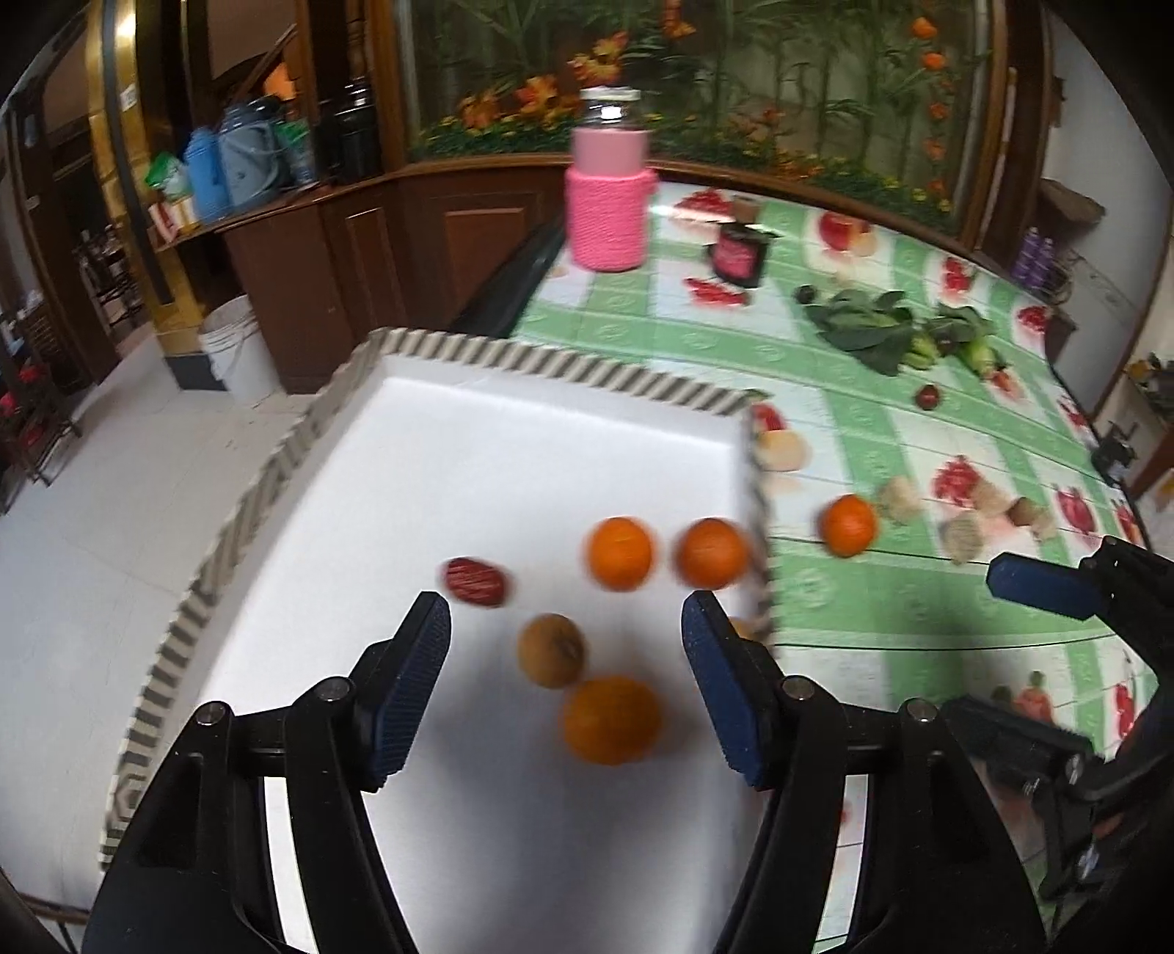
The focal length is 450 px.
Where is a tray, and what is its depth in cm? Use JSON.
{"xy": [438, 448], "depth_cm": 23.6}
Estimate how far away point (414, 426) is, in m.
0.244
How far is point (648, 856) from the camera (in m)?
0.119
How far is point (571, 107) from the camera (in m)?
0.898
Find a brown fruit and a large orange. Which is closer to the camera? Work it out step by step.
Brown fruit: pixel (552, 650), depth ≈ 15.6 cm
Large orange: pixel (850, 518), depth ≈ 19.3 cm
Comparison: 15.6 < 19.3
Closer: brown fruit
